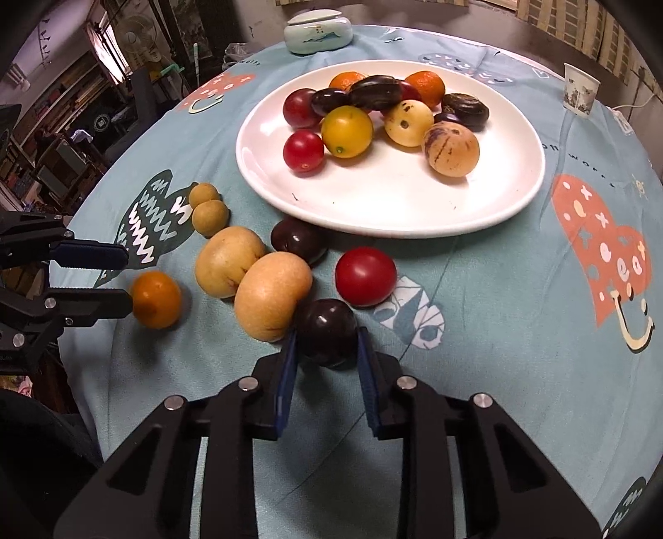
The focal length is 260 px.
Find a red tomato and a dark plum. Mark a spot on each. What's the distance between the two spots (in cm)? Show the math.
Red tomato: at (365, 276), depth ≈ 11.9 cm
Dark plum: at (327, 332), depth ≈ 10.5 cm
Difference in the image plane ≈ 2.9 cm
Depth difference = 11.9 - 10.5 = 1.4 cm
Straight-line distance = sqrt(difference in the image plane^2 + depth difference^2) = sqrt(2.9^2 + 1.4^2) = 3.2 cm
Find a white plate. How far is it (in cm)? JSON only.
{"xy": [414, 207], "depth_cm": 15.1}
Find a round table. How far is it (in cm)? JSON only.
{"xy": [497, 332], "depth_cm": 11.5}
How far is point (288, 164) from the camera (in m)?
0.17
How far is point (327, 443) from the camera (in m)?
0.11
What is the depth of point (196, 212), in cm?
16.6
